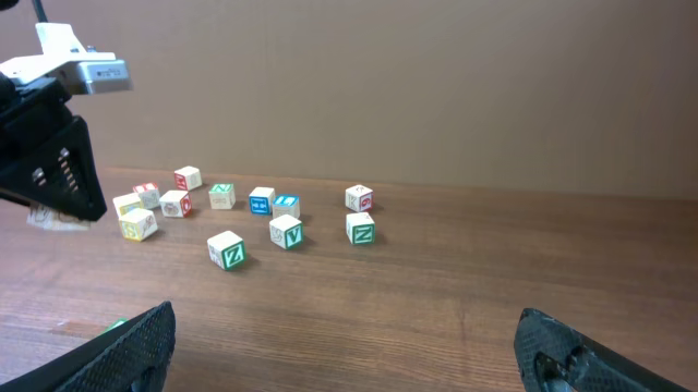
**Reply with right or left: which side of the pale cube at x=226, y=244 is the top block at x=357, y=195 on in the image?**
right

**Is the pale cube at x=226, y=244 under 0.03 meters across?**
no

